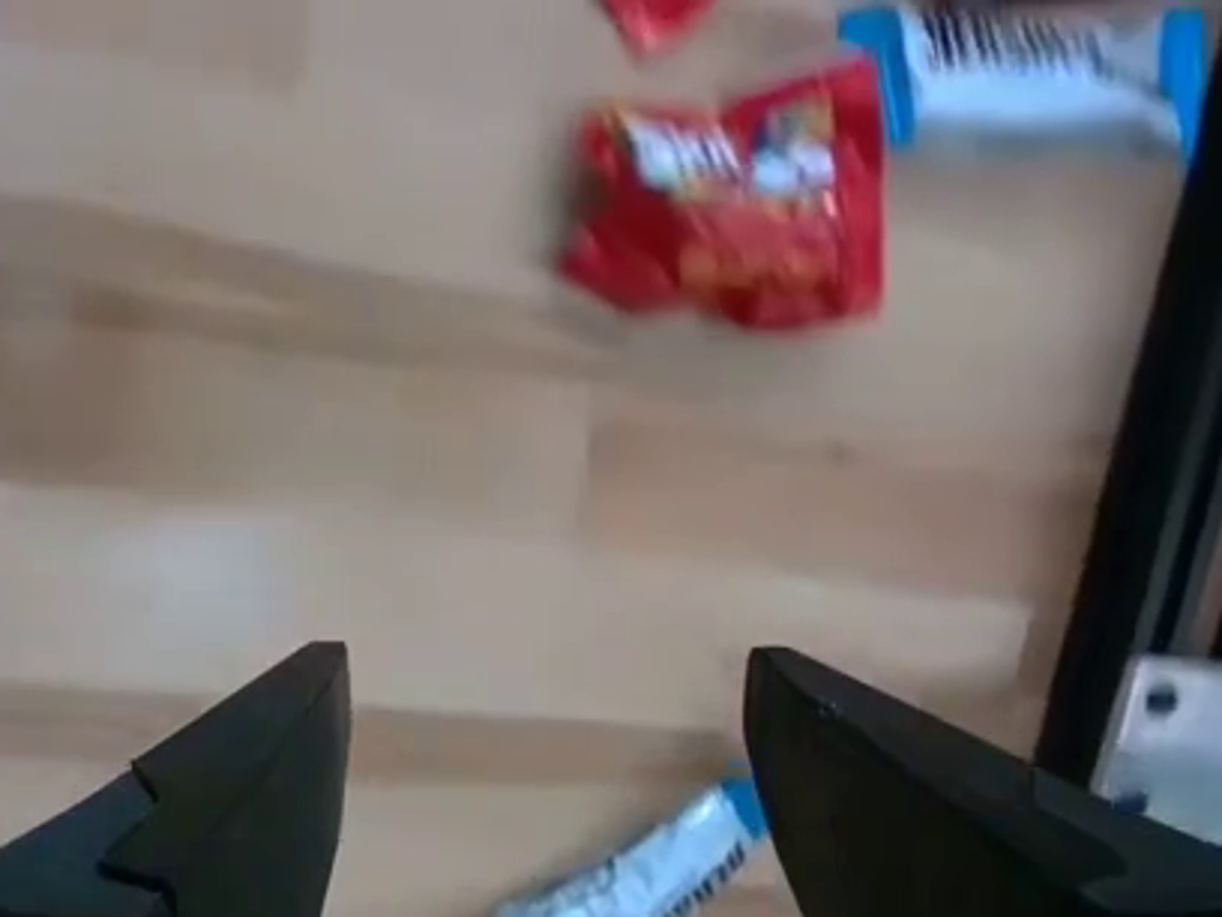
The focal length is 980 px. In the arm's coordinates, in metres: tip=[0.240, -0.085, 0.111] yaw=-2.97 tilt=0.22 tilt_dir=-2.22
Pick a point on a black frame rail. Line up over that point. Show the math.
Black frame rail: pixel (1208, 391)
Where the gripper would land: (446, 500)
Error right in the image ~ 0.199 m
Error up in the image ~ 0.024 m
Image right, in the arm's axes = (cos(yaw), sin(yaw)) = (cos(-2.97), sin(-2.97)) = (-0.985, -0.171)
Image up, in the arm's axes = (-sin(yaw), cos(yaw)) = (0.171, -0.985)
Move = error right * image right + error up * image up = 0.199 * (-0.985, -0.171) + 0.024 * (0.171, -0.985) = (-0.192, -0.058) m
Target = tip + move = (0.240, -0.085) + (-0.192, -0.058) = (0.048, -0.143) m
Distance to move = sqrt((-0.192)**2 + (-0.058)**2) = 0.201 m
Lined up before the move (within 0.02 m)? 0.201 >= 0.02, so no
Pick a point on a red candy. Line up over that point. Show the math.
Red candy: pixel (732, 208)
Where the gripper would land: (446, 500)
Error right in the image ~ 0.060 m
Error up in the image ~ 0.066 m
Image right, in the arm's axes = (cos(yaw), sin(yaw)) = (cos(-2.97), sin(-2.97)) = (-0.985, -0.171)
Image up, in the arm's axes = (-sin(yaw), cos(yaw)) = (0.171, -0.985)
Move = error right * image right + error up * image up = 0.060 * (-0.985, -0.171) + 0.066 * (0.171, -0.985) = (-0.048, -0.075) m
Target = tip + move = (0.240, -0.085) + (-0.048, -0.075) = (0.192, -0.160) m
Distance to move = sqrt((-0.048)**2 + (-0.075)**2) = 0.089 m
Lined up before the move (within 0.02 m)? 0.089 >= 0.02, so no
